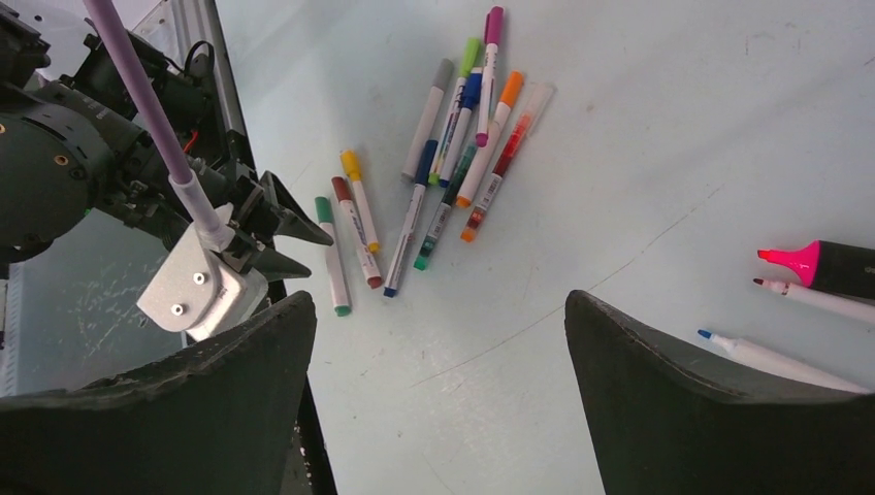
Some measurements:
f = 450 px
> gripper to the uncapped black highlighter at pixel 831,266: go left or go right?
right
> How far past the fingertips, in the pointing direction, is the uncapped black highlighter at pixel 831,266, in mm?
around 63 millimetres
